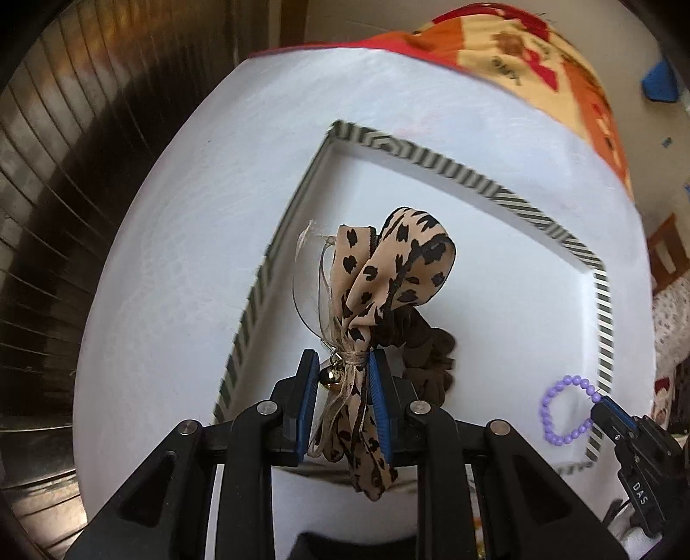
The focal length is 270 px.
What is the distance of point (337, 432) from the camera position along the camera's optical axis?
109 millimetres

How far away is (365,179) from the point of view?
19.8 cm

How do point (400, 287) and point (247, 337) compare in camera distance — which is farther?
point (247, 337)

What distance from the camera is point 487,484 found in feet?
0.163

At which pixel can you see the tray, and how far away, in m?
(453, 172), 0.188 m

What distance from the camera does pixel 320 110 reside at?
0.208 metres

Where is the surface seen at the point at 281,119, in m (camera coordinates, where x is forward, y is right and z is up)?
(0.201, -0.057, 0.154)

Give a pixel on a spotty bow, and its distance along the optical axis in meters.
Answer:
(388, 280), 0.092 meters

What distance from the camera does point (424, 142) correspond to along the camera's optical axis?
0.704 ft

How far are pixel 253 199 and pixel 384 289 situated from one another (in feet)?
0.435

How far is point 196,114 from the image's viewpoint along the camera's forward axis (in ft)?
0.622

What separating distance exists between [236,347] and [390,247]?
84 mm

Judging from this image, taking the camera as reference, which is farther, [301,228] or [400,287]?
[301,228]

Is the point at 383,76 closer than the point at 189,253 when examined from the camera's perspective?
No

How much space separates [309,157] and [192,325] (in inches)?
6.04

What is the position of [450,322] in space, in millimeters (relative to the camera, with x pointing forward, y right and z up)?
(176, 74, -23)

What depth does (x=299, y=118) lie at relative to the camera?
20.4 cm

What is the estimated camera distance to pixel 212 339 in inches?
5.73

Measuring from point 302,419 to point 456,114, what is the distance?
11.45 inches
